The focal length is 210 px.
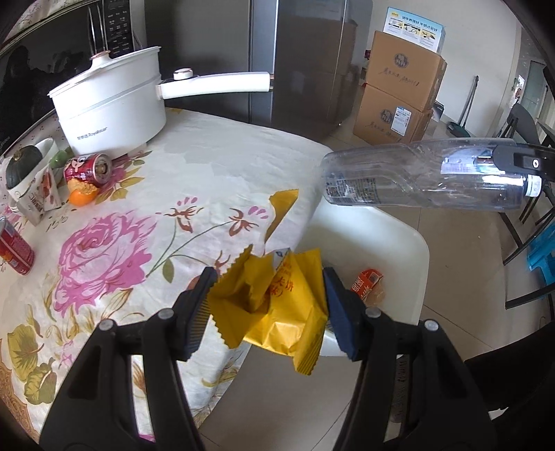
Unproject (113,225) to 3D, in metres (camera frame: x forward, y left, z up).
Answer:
(0.219, 0.195, -0.009)

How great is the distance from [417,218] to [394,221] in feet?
1.707

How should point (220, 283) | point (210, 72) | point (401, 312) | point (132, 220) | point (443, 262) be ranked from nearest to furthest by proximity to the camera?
1. point (220, 283)
2. point (132, 220)
3. point (401, 312)
4. point (210, 72)
5. point (443, 262)

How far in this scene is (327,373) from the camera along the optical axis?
1.216 ft

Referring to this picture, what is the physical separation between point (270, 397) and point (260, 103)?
0.678 m

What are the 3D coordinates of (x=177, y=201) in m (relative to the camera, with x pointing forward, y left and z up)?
(0.249, 0.112, 0.022)

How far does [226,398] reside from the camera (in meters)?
0.327

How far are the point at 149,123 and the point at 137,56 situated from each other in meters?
0.130

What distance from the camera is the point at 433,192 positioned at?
5.28 inches

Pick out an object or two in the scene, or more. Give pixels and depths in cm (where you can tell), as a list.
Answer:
- flowered worktop (146, 208): 23.9 cm
- upright red can (14, 246)
- crumpled yellow wrapper (278, 309): 10.0 cm
- white pot (111, 104): 22.4 cm
- small orange packet (369, 283): 36.4 cm
- white chair seat (392, 250): 34.1 cm

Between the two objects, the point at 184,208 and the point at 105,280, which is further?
the point at 184,208

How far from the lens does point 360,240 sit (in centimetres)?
37.7

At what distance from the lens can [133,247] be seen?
0.202 m

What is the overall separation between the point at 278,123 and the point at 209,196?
1.186 feet

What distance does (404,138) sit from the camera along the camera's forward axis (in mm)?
801

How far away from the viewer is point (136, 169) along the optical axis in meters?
0.291

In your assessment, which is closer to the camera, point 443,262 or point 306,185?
point 306,185

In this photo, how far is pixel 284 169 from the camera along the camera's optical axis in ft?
0.960
